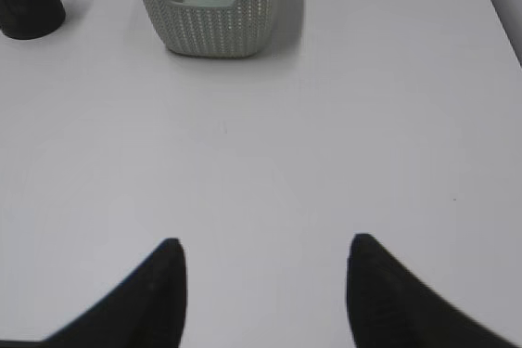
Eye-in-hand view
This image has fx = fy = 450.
1. What is the lateral distance, with direction, from the gripper tips to the basket at column 218, row 21 in mm?
Left 45 millimeters.
2. Determine if the end effector, advanced 700 millimeters along its pointing direction, would still be short of the basket at column 218, row 21. (yes/no)
No.
3. Vertical offset of the basket at column 218, row 21 w.r.t. gripper axis, tool frame. (Unit: mm)
Up 23 millimeters.
